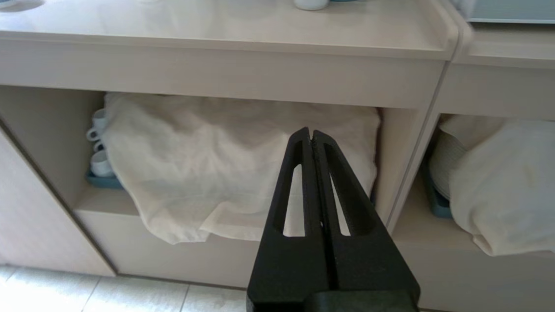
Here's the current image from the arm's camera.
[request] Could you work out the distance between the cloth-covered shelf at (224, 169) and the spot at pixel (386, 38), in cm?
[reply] 48.6
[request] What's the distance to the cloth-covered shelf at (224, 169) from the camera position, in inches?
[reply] 31.3
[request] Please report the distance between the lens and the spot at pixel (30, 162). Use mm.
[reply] 735
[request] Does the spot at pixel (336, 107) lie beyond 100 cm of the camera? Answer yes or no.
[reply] No.
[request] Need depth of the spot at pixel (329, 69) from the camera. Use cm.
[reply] 47.9
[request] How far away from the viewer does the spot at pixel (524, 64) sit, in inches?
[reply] 16.8
